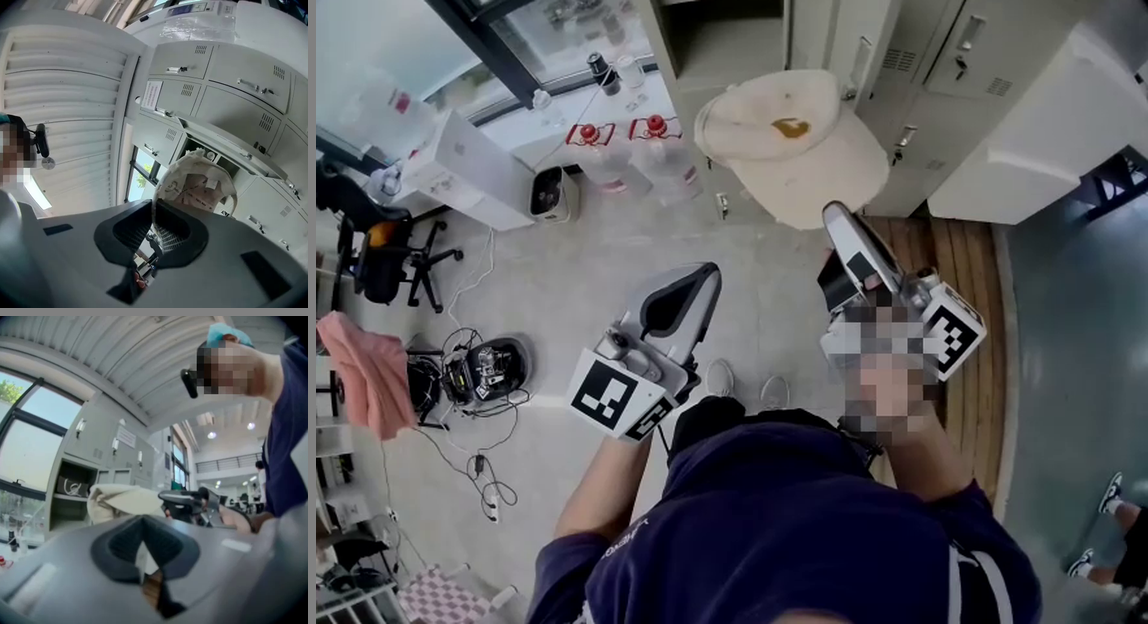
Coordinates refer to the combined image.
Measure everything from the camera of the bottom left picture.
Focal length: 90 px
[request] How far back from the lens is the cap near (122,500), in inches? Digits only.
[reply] 7.7
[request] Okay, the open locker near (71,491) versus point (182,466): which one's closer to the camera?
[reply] open locker near (71,491)
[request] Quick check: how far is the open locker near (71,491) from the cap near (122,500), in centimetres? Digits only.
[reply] 51.4
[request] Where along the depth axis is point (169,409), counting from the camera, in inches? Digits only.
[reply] 63.1
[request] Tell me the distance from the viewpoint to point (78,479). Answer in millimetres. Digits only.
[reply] 598
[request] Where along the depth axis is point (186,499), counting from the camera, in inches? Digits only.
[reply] 8.0
